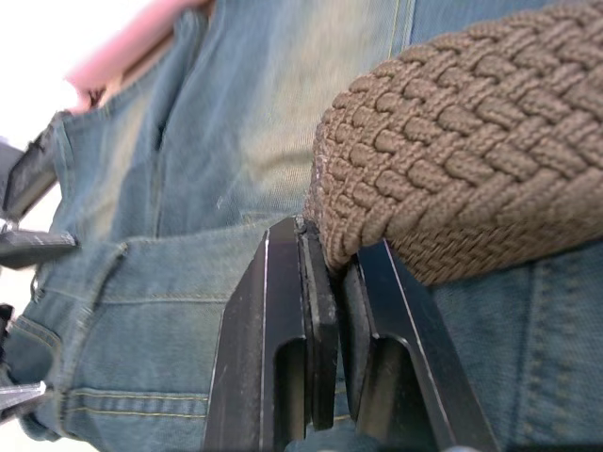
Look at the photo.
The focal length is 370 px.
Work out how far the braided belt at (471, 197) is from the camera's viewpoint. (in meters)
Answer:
Looks like 0.059 meters.
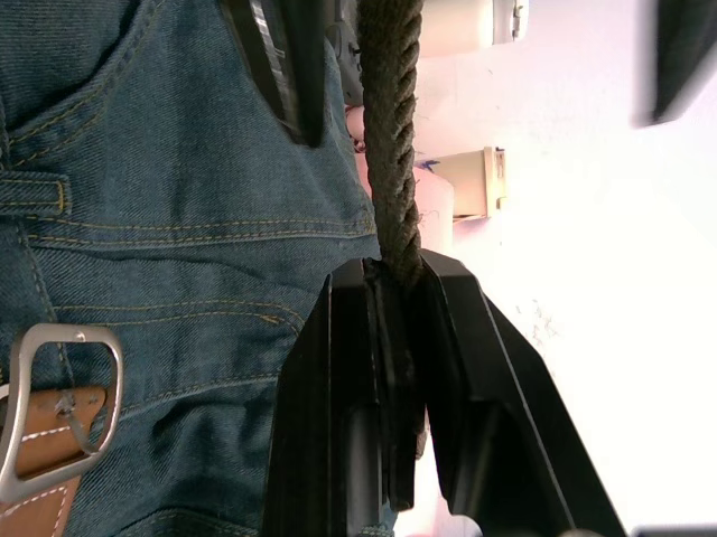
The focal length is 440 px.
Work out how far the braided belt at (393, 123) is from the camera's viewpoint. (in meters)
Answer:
Looks like 0.080 meters.
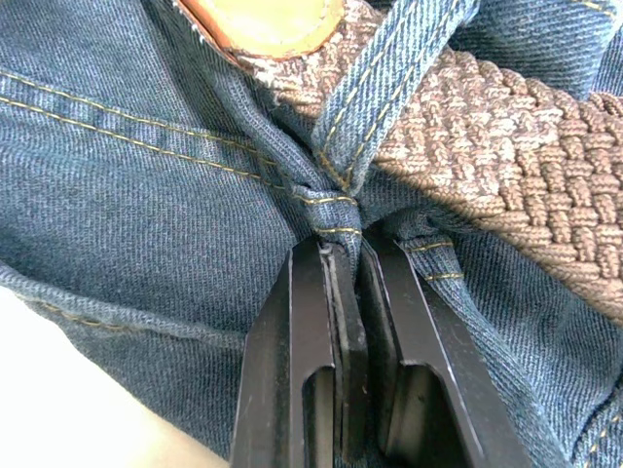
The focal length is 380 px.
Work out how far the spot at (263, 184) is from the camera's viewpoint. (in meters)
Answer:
Looks like 0.097 meters.
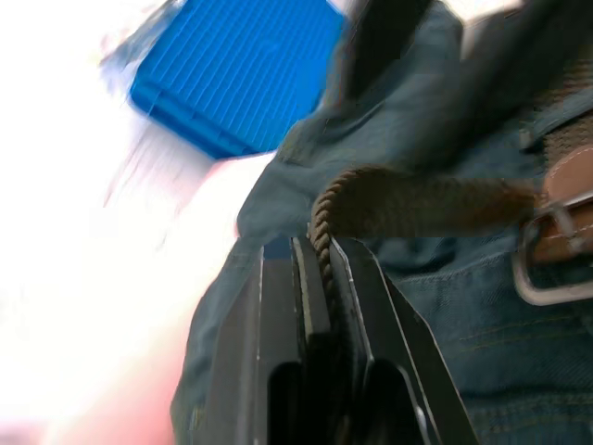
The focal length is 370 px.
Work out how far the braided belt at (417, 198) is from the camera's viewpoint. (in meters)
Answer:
Looks like 0.112 meters.
